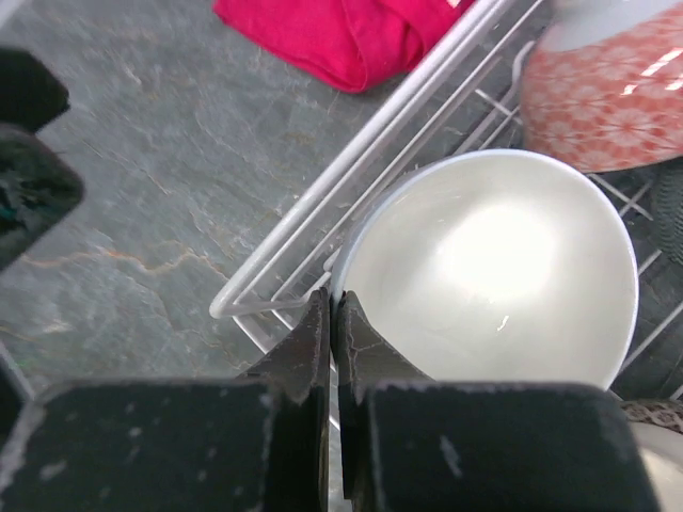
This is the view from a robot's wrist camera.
How much distance separates the camera from the spot at <668, 213>? Report lengths in mm. Digits only.
172
Of the spot at <211, 377> and the red lattice bowl at <608, 107>, which sits deeper in the scene?
spot at <211, 377>
Give the depth of the plain white bowl at <501, 277> relative to the camera. Report lengths in mm. Digits only.
164
I wonder if the spot at <6, 249> is further away from the camera than the spot at <69, 31>.
no
Is the gap between the camera and the spot at <19, 73> smaller than 60 mm?
no
How far back from the lens is the spot at <565, 59>? Report lengths in mm. Digits only.
161
I need the actual distance from the plain white bowl at <501, 277> to the red lattice bowl at <608, 107>, not the on-screen one. Report lengths in mm. Digits only.
72
If I'm looking through this camera, how far away is the spot at <395, 216>? Report lengths in mm. Digits only.
146
